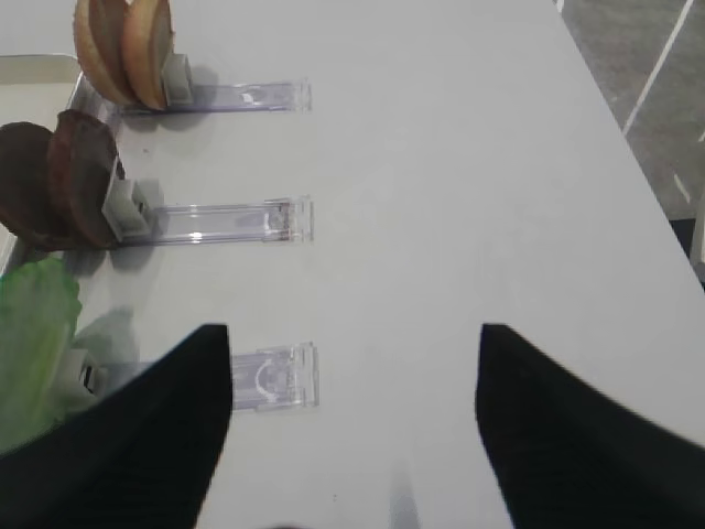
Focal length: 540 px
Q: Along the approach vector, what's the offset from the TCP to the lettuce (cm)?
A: 14.9
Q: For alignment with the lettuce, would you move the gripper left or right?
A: left
